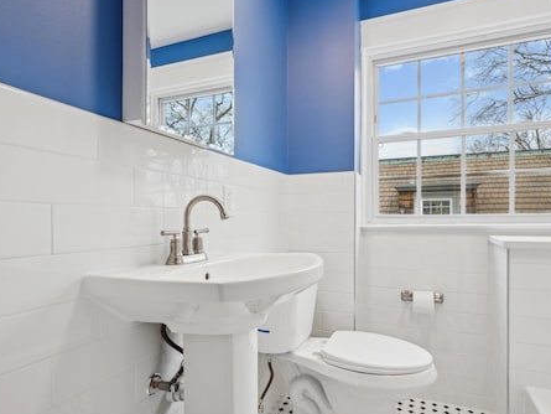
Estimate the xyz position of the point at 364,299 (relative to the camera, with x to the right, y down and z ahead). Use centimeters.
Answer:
(56, 57, 204)

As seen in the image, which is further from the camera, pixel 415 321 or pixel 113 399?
pixel 415 321

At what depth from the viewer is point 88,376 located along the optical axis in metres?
0.87

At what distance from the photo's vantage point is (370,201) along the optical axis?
2199 mm

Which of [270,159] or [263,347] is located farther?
[270,159]

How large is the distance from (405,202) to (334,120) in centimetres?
71

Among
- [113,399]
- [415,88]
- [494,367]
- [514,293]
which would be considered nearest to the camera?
[113,399]

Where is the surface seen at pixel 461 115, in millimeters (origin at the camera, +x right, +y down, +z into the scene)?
(1161, -568, 2033)

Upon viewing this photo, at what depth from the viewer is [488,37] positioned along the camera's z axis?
1941 mm

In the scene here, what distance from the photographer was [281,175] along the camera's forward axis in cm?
204

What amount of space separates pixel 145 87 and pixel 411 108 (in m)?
1.76

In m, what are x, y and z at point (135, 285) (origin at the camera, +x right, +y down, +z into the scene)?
(-0.32, 0.18, 0.77)

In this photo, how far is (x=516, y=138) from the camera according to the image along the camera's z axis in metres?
1.93

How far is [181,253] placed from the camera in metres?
1.10

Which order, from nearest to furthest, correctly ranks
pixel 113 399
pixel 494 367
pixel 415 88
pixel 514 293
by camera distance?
1. pixel 113 399
2. pixel 514 293
3. pixel 494 367
4. pixel 415 88

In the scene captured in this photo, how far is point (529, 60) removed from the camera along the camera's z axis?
1918mm

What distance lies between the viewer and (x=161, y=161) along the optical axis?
110 cm

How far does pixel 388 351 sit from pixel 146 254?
1.11 meters

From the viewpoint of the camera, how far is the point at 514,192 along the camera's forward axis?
6.27ft

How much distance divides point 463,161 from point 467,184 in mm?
141

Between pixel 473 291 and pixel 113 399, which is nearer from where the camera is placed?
pixel 113 399

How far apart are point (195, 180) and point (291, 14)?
1.51 metres

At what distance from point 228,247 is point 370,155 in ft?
4.12
